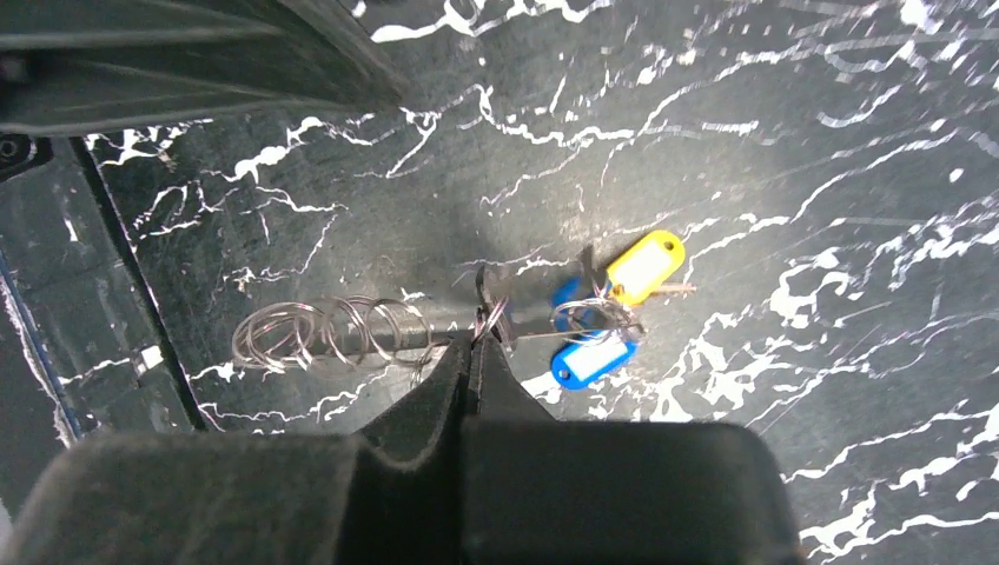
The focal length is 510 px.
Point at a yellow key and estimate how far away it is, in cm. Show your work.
Location: (650, 261)
Endpoints: (612, 295), (679, 238)
Size in the image = √((679 − 612)² + (295 − 238)²) = 88 px
Physical size ≈ 4.3 cm
Depth = focal length × physical size ÷ size in the image = 510 × 4.3 ÷ 88 = 24.9 cm
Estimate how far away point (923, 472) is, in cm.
26.9
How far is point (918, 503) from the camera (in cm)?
27.1
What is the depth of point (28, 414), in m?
0.280
